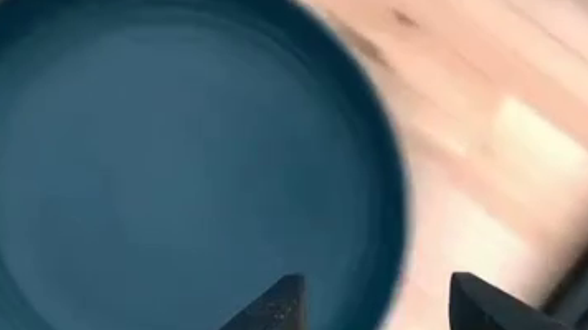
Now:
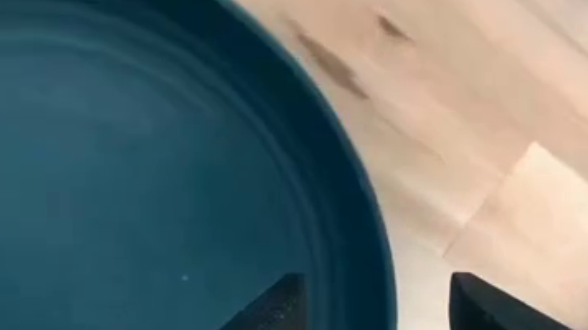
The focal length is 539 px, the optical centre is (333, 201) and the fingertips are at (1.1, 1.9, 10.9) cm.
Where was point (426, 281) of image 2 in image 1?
[435, 195]
